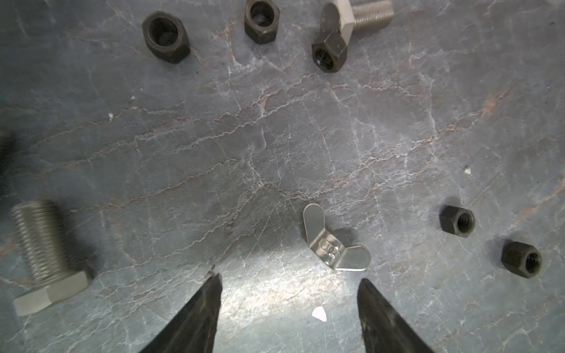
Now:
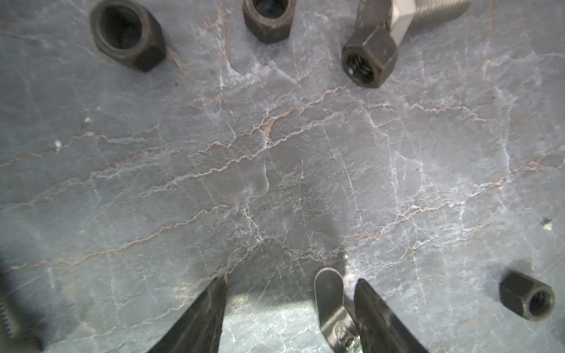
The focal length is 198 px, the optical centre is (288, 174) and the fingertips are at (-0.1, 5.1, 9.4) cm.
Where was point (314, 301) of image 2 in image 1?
[304, 230]
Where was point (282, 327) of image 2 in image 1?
[281, 253]
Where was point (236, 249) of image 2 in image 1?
[243, 192]
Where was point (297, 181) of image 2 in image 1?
[286, 140]
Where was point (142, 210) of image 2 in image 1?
[172, 164]
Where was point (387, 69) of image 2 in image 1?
[341, 57]
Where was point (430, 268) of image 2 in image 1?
[387, 204]
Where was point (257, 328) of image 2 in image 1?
[262, 255]
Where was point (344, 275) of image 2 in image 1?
[324, 209]
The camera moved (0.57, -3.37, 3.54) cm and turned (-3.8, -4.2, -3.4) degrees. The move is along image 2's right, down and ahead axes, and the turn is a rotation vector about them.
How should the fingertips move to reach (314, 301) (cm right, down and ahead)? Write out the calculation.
Match in image 1: (304, 230)
Lens distortion: small
Without the rotation = (304, 230) rotated by (3.8, 4.2, 3.4) degrees = (315, 218)
Disparity in y = 218 − 301 = -83 px
Pixels from centre = 218 − 174 = 44 px
Depth = (focal length × move down − pixels from centre × move ahead) / disparity = (198 × (-3.37) − 44 × 3.54) / (-83) = (-667.26 − 155.76) / (-83) = -823.02 / (-83) = 9.9 cm
Right of the camera ≈ 1.3 cm
Down from the camera ≈ 6.0 cm
Offset = (right, down, depth) − fingertips = (1.3, 6.0, 9.9) − (-0.1, 5.1, 9.4) = (1.4, 0.9, 0.5) cm
Would the fingertips close on that exact spot? maybe
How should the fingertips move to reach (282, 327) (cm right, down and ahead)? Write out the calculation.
Match in image 1: (281, 253)
Lens distortion: small
Without the rotation = (281, 253) rotated by (3.8, 4.2, 3.4) degrees = (291, 238)
Disparity in y = 238 − 327 = -89 px
Pixels from centre = 238 − 174 = 64 px
Depth = (focal length × move down − pixels from centre × move ahead) / disparity = (198 × (-3.37) − 64 × 3.54) / (-89) = (-667.26 − 226.56) / (-89) = -893.82 / (-89) = 10.0 cm
Right of the camera ≈ -0.3 cm
Down from the camera ≈ 7.3 cm
Offset = (right, down, depth) − fingertips = (-0.3, 7.3, 10.0) − (-0.1, 5.1, 9.4) = (-0.2, 2.2, 0.6) cm
Would the fingertips close on that exact spot? no
